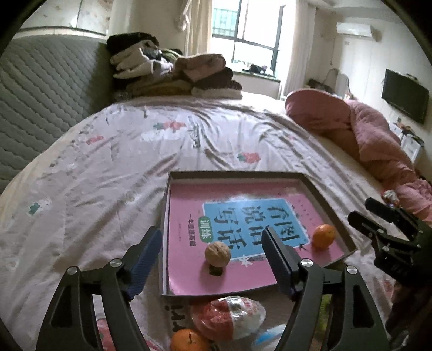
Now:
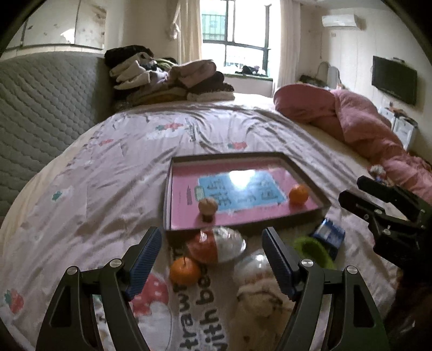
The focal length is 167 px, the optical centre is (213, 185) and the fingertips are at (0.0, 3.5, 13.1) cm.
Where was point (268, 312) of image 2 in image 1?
out of view
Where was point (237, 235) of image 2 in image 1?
[258, 309]
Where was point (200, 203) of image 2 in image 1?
[208, 250]
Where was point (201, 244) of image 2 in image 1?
[213, 322]
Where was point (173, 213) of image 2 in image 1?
[170, 258]
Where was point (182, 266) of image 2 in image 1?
[187, 344]
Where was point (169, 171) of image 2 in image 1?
[166, 191]
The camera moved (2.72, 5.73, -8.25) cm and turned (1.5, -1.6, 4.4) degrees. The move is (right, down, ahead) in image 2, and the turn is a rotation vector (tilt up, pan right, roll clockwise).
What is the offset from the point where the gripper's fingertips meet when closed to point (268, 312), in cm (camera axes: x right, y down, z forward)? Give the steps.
Same point in image 1: out of view, so can't triangulate
Estimated depth ~ 12.4 cm
Right of the camera ~ 5.5 cm
Down from the camera ~ 12.7 cm
From the fingertips = (right, down, depth) - fingertips = (5.5, 12.7, 12.4) - (0.0, 3.5, 13.1) = (5.5, 9.2, -0.7) cm
Is that point where the fingertips would close? no
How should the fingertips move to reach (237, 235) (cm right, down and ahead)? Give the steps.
Same point in image 1: (258, 309)
Lens distortion: too large to triangulate
Estimated depth ~ 20.5 cm
Right of the camera ~ 3.1 cm
Down from the camera ~ 6.5 cm
From the fingertips = (right, down, depth) - fingertips = (3.1, 6.5, 20.5) - (0.0, 3.5, 13.1) = (3.1, 3.0, 7.4) cm
Is that point where the fingertips would close? no
